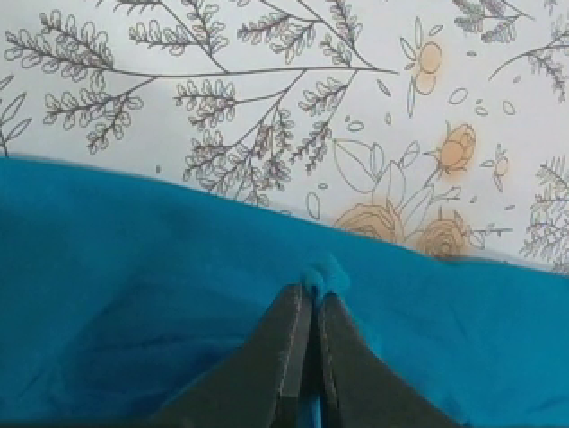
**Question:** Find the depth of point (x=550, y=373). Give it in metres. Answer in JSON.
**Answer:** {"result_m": 0.343}

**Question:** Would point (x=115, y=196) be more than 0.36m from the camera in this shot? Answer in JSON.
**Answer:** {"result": false}

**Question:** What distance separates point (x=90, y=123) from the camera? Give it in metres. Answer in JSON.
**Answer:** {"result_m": 0.174}

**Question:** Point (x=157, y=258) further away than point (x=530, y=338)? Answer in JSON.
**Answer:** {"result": false}

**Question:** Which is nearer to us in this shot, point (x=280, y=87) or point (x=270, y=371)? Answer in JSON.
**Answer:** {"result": "point (x=270, y=371)"}

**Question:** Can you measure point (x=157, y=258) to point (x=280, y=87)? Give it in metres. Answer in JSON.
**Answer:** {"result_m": 0.060}

